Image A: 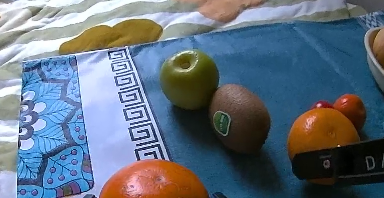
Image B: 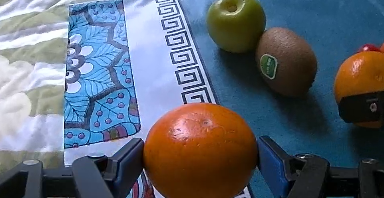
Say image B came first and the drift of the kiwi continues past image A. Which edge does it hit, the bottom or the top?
the bottom

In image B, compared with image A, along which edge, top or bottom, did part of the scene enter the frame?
bottom

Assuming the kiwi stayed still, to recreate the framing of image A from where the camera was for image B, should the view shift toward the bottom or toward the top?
toward the top

